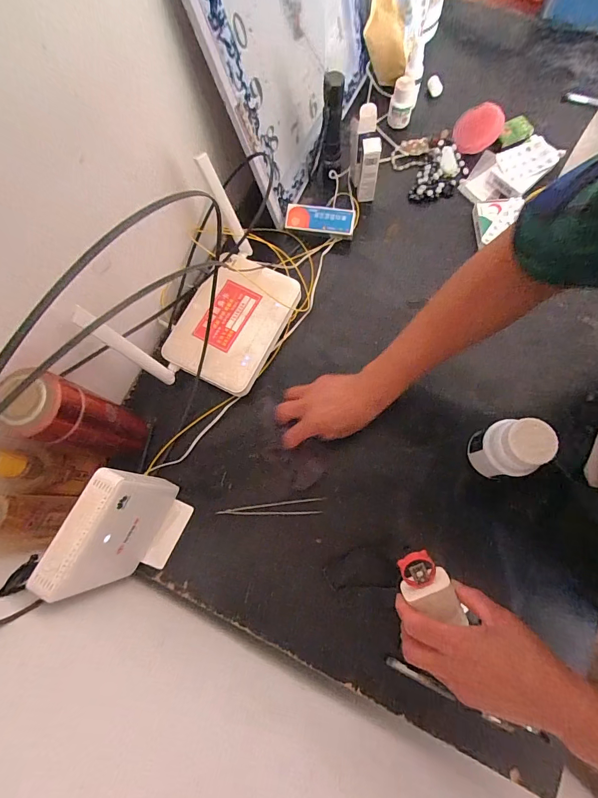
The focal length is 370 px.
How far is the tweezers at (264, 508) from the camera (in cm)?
49.2
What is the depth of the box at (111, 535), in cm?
40.9
